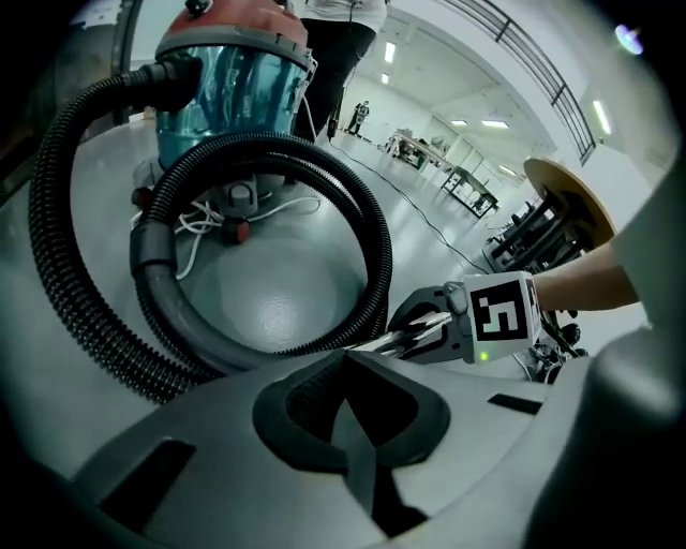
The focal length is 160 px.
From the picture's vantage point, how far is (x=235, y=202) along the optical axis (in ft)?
0.77

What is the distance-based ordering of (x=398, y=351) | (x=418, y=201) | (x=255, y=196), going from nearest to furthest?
(x=398, y=351) < (x=255, y=196) < (x=418, y=201)

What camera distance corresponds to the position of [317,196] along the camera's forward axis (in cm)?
51.2

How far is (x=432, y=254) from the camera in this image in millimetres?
589

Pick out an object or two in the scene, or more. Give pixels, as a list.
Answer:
- loose white cord (271, 210)

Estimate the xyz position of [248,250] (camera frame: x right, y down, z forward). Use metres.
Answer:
(-0.187, -0.042, 0.291)

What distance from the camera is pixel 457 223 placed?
1198mm

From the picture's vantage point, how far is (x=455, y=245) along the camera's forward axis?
796 mm

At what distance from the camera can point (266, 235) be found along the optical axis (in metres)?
0.33

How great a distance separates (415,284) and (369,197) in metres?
0.27

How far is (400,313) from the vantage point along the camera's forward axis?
0.25m

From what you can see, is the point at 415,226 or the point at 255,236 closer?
the point at 255,236

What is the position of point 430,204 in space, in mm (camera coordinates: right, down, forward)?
(701, -544, 1164)

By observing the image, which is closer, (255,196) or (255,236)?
(255,196)

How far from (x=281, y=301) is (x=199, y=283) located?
142 mm

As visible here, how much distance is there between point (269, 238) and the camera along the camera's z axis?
1.084 feet

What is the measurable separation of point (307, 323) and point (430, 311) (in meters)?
0.19

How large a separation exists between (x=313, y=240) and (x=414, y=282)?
293 mm
